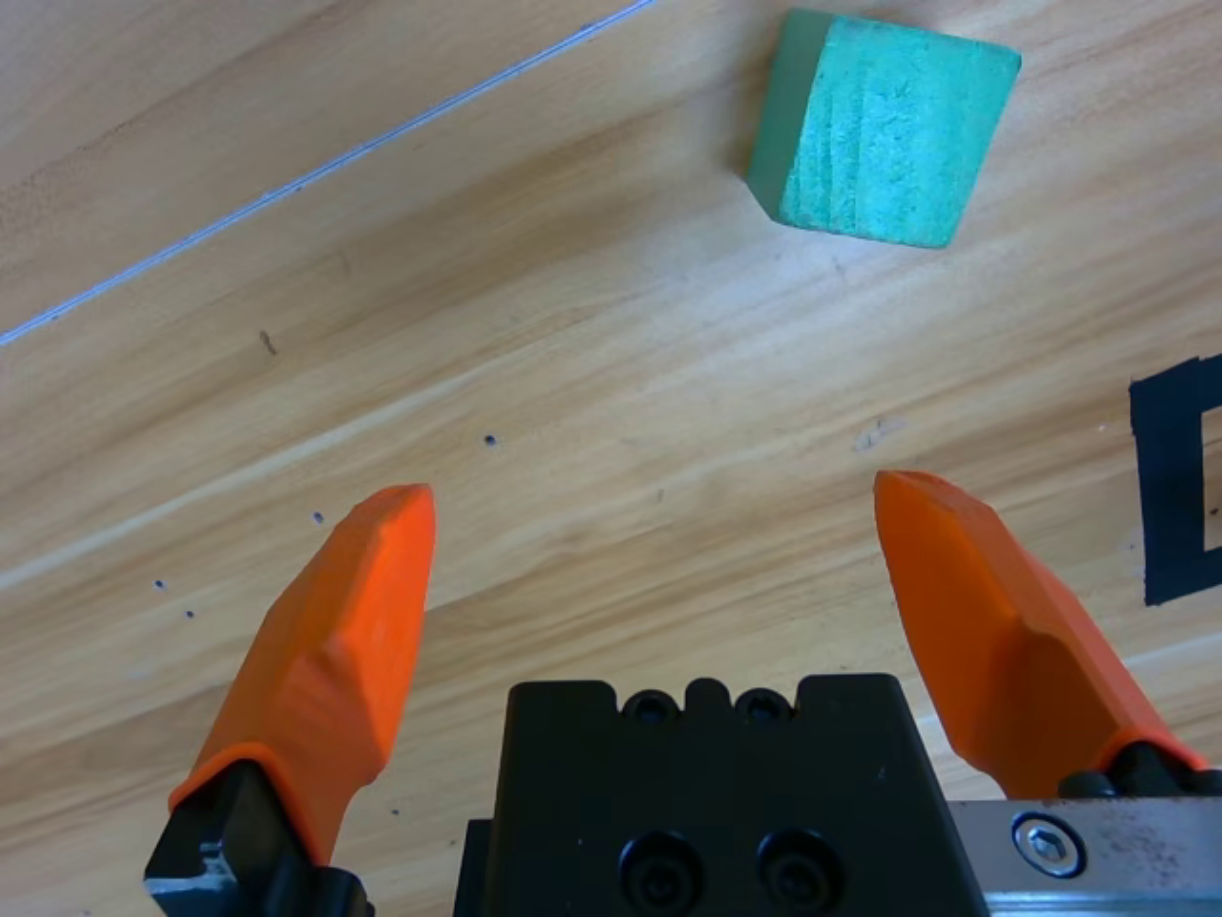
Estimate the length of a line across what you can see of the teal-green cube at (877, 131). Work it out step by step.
Real span ≈ 5.0 cm
Edges: (765, 109), (986, 153)
Span in pixels = √((986 - 765)² + (153 - 109)²) = 225 px
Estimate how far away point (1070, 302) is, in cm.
21.6
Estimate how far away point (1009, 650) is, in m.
0.09
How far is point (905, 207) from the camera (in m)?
0.16
